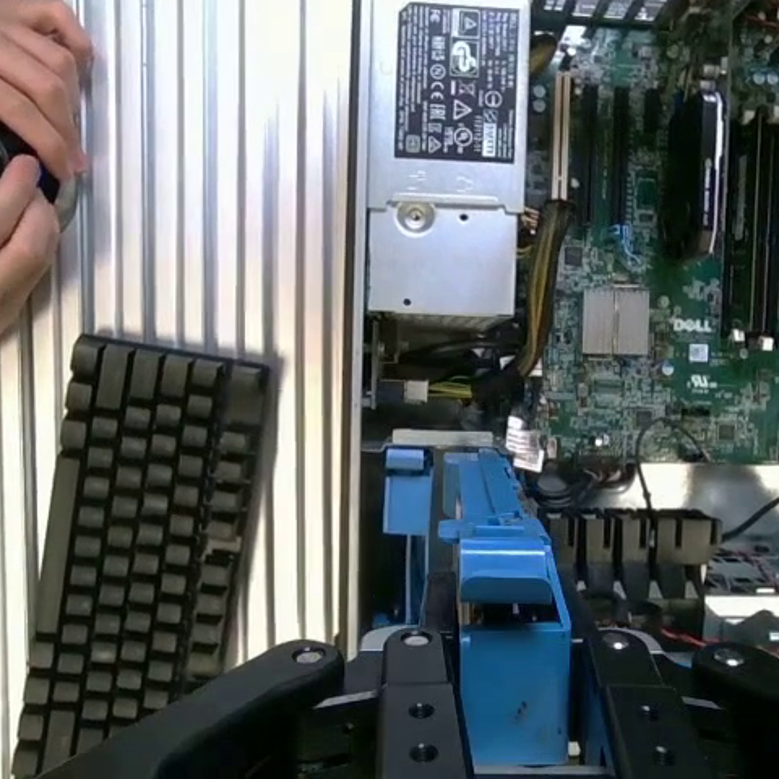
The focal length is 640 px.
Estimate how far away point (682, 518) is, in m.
0.365
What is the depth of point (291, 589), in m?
0.448
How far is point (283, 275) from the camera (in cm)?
43.8
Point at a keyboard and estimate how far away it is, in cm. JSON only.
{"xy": [135, 554], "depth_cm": 40.8}
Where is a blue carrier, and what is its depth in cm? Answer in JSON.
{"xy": [510, 625], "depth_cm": 11.5}
